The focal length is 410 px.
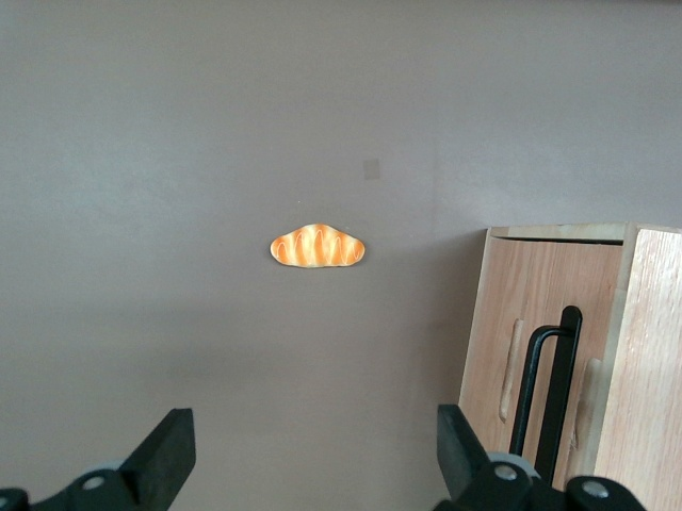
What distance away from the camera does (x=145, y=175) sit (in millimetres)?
618

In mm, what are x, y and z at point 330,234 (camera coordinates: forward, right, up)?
(592, -19, 39)

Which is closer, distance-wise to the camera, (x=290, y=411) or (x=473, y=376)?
(x=473, y=376)

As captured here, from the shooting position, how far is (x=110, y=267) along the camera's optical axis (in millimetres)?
628

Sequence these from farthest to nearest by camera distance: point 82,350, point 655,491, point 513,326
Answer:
point 82,350 → point 513,326 → point 655,491

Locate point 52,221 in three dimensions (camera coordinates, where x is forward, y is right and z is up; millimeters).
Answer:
(623, -443, 61)

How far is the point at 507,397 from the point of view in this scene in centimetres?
47.8

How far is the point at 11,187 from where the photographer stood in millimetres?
620

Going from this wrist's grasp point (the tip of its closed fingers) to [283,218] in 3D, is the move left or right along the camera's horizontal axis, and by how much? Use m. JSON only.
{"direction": "left", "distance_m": 0.078}

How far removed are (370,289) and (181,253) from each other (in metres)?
0.291

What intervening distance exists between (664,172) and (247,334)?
67.4cm

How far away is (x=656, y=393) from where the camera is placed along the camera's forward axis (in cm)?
30.4

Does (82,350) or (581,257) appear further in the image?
(82,350)

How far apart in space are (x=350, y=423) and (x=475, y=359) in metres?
0.217

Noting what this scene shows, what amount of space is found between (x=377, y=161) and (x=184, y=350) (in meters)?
0.413

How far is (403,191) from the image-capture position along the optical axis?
2.029ft

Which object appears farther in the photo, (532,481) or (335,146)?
(335,146)

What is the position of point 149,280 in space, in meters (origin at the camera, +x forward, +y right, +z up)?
(0.628, -0.297, -0.029)

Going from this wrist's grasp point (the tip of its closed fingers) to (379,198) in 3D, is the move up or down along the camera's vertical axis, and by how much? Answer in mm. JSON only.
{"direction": "up", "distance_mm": 147}

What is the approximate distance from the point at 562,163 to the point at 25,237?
819mm

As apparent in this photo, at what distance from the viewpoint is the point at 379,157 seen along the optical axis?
0.615m

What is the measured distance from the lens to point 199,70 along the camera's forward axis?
0.608 meters

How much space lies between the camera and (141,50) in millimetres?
606

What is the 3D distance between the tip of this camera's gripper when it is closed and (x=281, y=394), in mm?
506

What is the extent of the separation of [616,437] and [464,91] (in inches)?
19.24

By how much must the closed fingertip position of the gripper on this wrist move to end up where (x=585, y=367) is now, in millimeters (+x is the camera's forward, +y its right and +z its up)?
(179, 213, -36)

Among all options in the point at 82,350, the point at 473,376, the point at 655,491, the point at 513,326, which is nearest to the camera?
the point at 655,491
